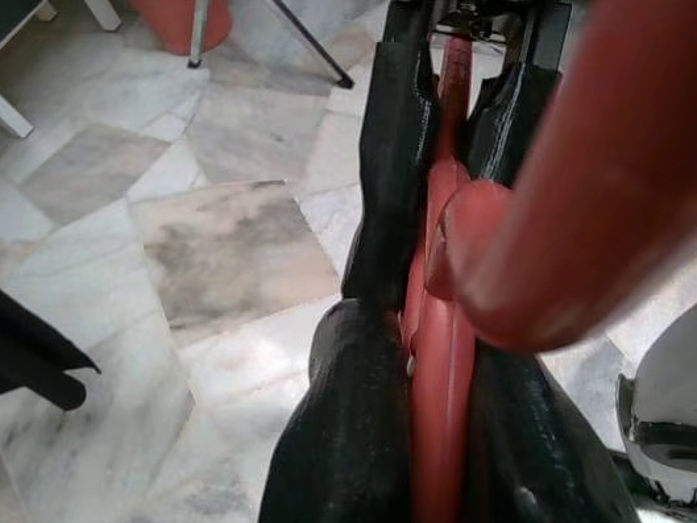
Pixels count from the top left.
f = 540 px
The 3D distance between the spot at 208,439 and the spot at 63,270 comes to 499 millimetres.
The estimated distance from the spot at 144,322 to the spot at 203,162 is 367 millimetres.
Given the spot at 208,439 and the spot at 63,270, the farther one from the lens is the spot at 63,270.
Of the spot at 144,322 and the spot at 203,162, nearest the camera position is the spot at 144,322.
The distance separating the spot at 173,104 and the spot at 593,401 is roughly 1087 millimetres.
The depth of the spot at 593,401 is 764 millimetres.
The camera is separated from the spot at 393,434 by 61 millimetres.
